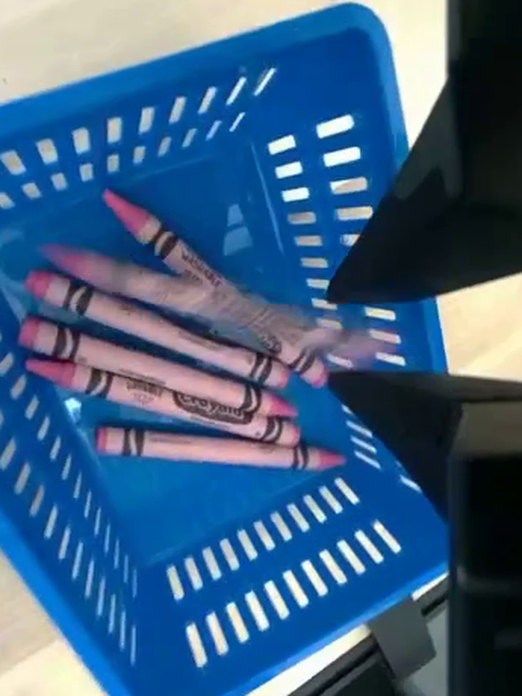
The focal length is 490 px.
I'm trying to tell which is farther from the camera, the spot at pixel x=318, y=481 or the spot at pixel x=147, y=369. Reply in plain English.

When the spot at pixel x=318, y=481 and the spot at pixel x=147, y=369 are compared by camera distance, the farther is the spot at pixel x=318, y=481.

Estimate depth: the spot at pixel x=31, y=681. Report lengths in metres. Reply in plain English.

In camera coordinates, the spot at pixel x=31, y=681 has a depth of 0.168 meters.

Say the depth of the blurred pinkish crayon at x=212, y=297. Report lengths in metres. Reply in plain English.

The distance from the camera to the blurred pinkish crayon at x=212, y=297 is 0.150 meters.

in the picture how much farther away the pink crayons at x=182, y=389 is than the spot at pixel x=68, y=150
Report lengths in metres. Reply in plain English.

The range offset of the pink crayons at x=182, y=389 beyond the spot at pixel x=68, y=150 is 0.046 meters.

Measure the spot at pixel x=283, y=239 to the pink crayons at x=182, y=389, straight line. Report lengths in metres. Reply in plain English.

The vector from the spot at pixel x=283, y=239 to the pink crayons at x=182, y=389 has a length of 0.056 meters.

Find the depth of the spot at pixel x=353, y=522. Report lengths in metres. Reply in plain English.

The range from the camera to the spot at pixel x=353, y=522 is 0.165 meters.

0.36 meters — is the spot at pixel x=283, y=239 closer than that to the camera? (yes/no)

yes

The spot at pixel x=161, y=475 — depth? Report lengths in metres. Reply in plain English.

The camera sees the spot at pixel x=161, y=475 at a depth of 0.165 meters.

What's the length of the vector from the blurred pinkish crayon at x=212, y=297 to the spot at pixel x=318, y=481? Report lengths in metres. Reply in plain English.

Straight-line distance, the blurred pinkish crayon at x=212, y=297 to the spot at pixel x=318, y=481: 0.082 meters.

